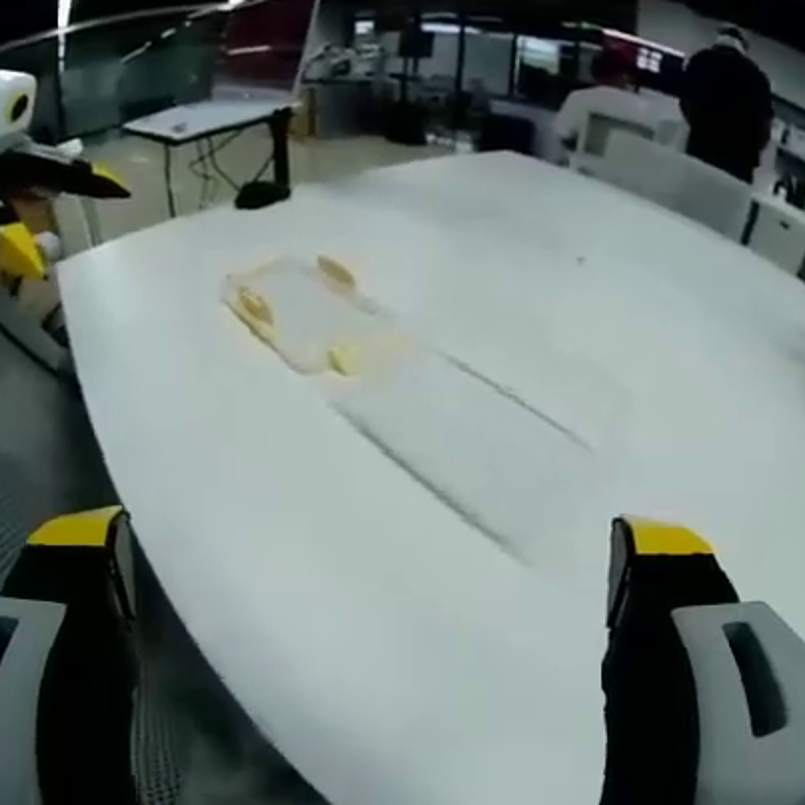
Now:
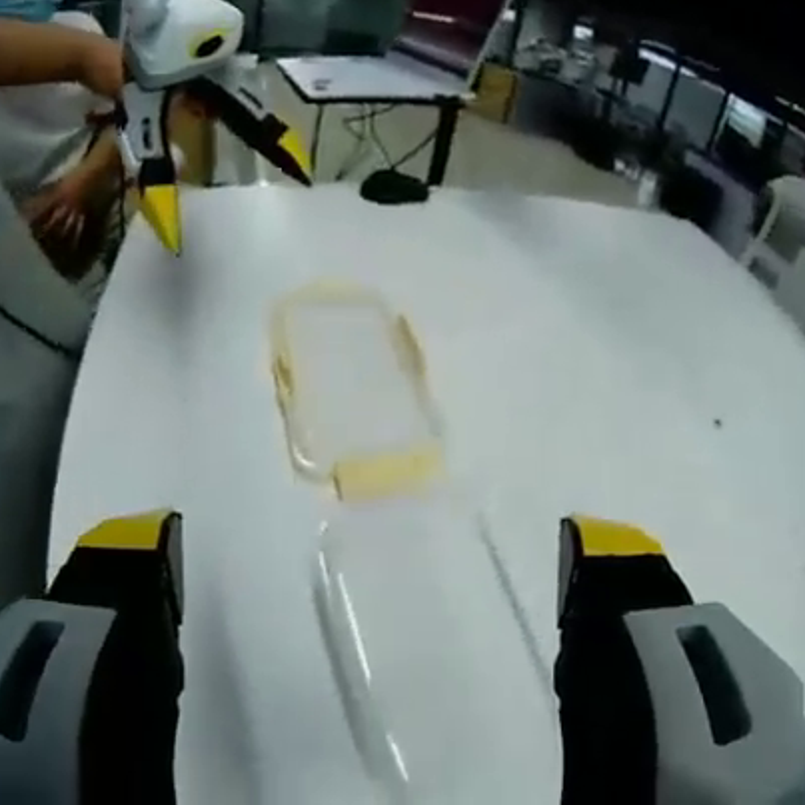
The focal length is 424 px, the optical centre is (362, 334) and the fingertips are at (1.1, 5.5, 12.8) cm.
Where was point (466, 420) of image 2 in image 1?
[400, 306]
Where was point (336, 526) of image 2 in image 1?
[350, 390]
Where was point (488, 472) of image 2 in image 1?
[438, 330]
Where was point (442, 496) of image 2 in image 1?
[411, 351]
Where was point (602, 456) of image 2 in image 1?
[513, 303]
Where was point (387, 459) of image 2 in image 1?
[360, 343]
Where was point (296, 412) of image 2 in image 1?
[276, 337]
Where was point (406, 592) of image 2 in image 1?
[428, 412]
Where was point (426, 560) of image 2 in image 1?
[428, 390]
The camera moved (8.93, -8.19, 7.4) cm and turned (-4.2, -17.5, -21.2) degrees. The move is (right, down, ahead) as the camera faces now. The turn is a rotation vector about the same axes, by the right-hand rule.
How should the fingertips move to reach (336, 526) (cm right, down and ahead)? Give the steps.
In image 1: (350, 390)
Lens distortion: too large to triangulate
Depth by eye ≈ 23.2 cm
Right of the camera ≈ -1.5 cm
Down from the camera ≈ 11.4 cm
Offset = (right, down, depth) − fingertips = (-1.5, 11.4, 23.2) − (1.1, 5.5, 12.8) = (-2.6, 5.9, 10.4) cm
Between the fingers? no
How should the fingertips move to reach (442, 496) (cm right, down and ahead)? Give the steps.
In image 1: (411, 351)
Lens distortion: too large to triangulate
Depth by eye ≈ 25.3 cm
Right of the camera ≈ 5.1 cm
Down from the camera ≈ 10.4 cm
Offset = (right, down, depth) − fingertips = (5.1, 10.4, 25.3) − (1.1, 5.5, 12.8) = (4.0, 4.9, 12.5) cm
Between the fingers? no
